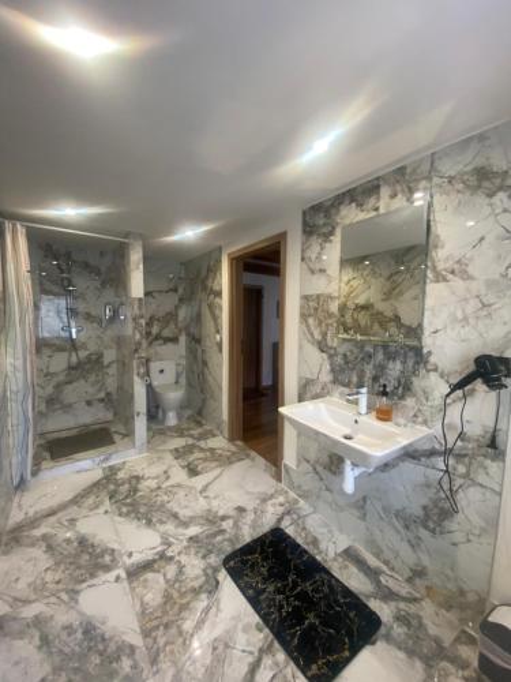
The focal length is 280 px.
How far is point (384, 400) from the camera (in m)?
1.58
